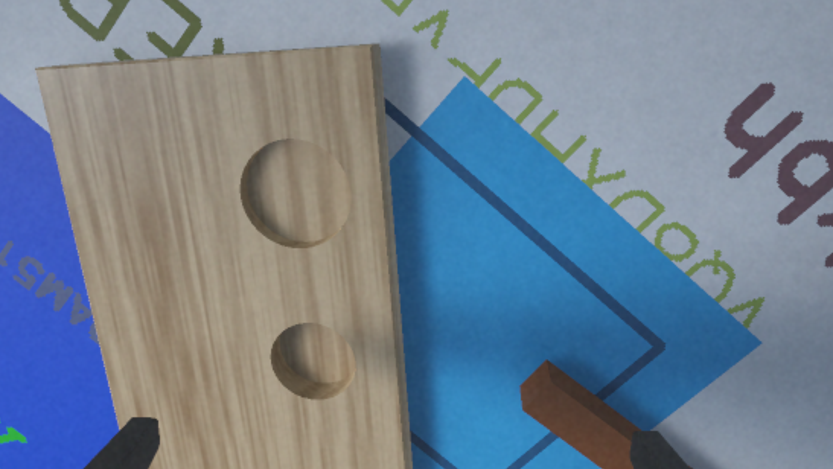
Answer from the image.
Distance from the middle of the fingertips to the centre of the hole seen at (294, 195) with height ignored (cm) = 4
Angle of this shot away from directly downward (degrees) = 21
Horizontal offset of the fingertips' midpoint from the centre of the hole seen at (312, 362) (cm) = 2
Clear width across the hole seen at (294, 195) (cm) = 2
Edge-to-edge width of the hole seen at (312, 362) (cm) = 2
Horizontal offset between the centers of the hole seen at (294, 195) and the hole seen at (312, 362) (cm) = 4
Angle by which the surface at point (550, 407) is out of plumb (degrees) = 90
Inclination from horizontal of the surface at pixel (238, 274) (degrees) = 0
